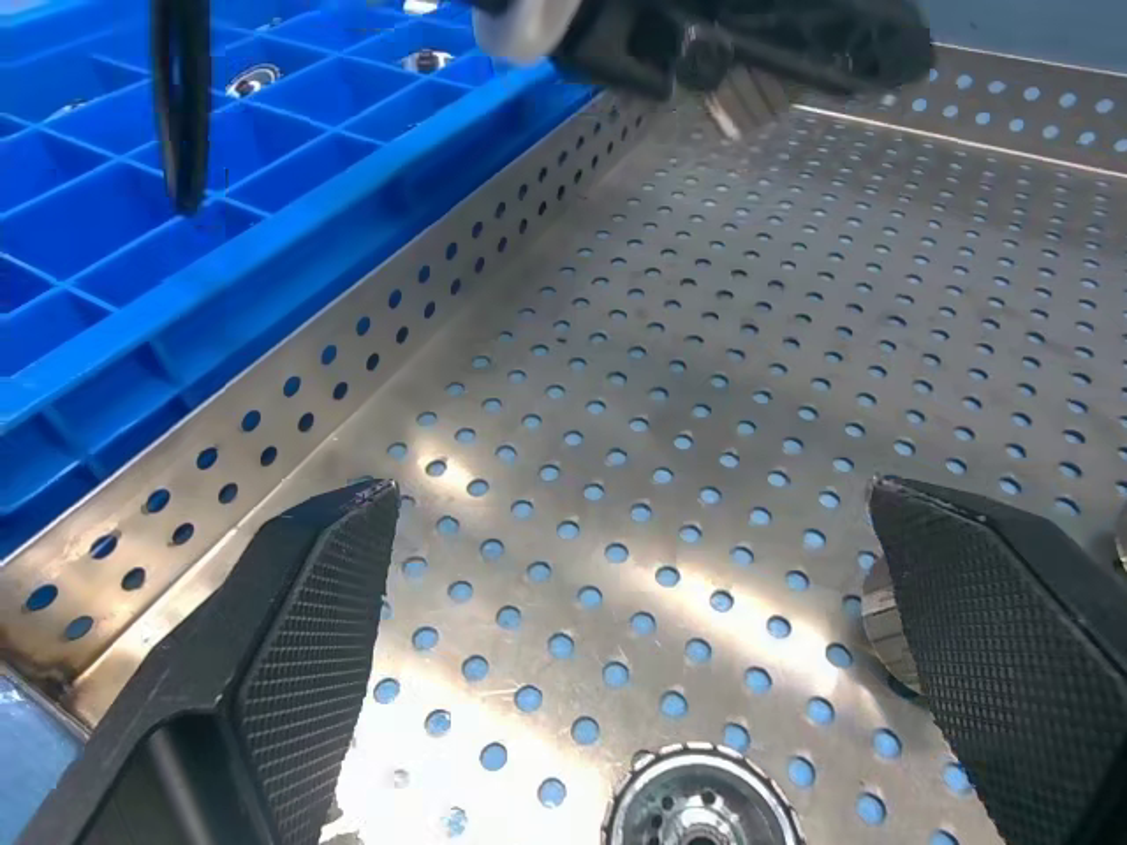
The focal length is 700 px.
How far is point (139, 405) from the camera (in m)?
0.177
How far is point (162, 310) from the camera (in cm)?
17.1
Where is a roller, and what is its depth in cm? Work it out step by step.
Location: (696, 815)
Edge pixels: (615, 794), (782, 794)
Size in pixels = 782 - 615 = 167 px
Actual size ≈ 3.2 cm
Distance from the camera = focal length · actual size / size in pixels = 700 · 3.2 / 167 = 13.4 cm
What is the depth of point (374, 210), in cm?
22.8
